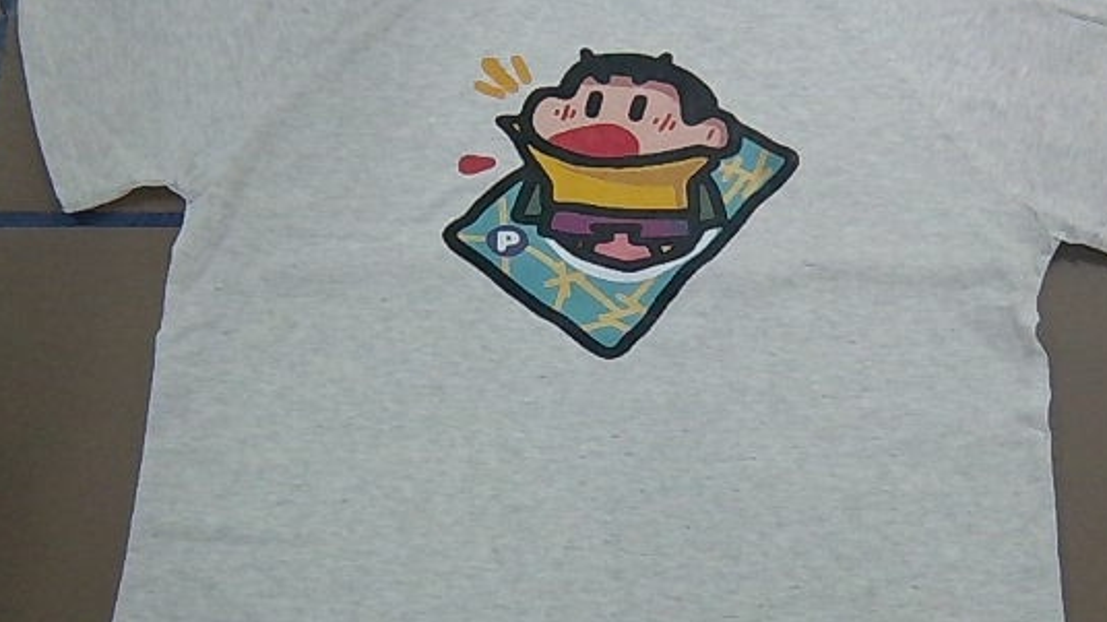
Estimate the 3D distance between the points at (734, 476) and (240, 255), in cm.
33.1
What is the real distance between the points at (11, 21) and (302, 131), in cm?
21.1
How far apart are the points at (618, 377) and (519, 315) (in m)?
0.071
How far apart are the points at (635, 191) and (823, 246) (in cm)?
12.2
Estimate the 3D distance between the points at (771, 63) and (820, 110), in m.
0.046
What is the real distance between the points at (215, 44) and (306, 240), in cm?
15.8
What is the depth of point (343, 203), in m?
0.900
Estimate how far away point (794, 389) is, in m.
0.856
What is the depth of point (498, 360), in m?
0.864
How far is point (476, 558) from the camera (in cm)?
82.2
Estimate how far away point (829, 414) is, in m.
0.855
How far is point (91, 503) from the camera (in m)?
0.828
